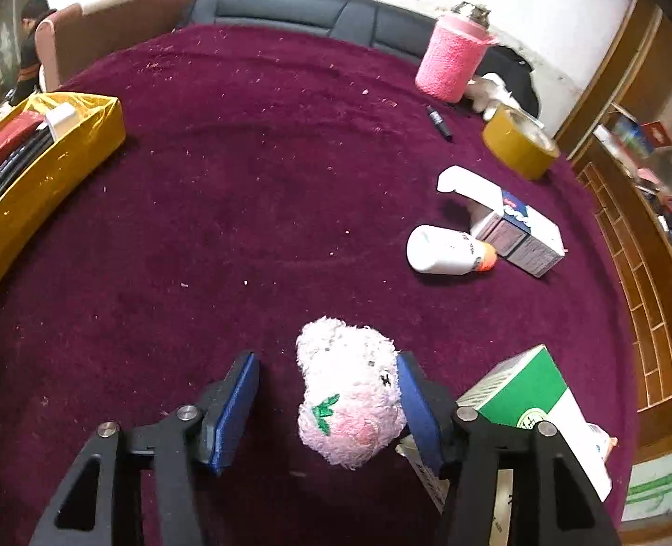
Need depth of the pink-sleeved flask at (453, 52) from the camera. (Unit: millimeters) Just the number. 296
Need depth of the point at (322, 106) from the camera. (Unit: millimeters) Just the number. 262
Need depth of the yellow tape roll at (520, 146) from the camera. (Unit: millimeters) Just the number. 284
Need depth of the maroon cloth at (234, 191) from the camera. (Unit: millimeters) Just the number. 174
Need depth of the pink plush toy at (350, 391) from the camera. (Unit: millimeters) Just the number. 105
